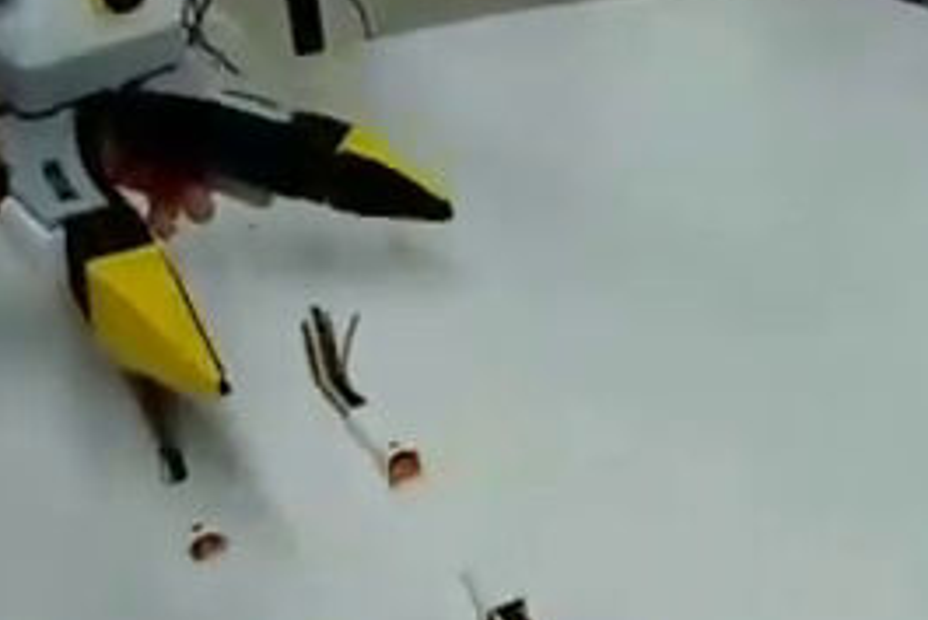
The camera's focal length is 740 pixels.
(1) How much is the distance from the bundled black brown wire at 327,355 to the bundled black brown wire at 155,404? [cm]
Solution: 6.3 cm
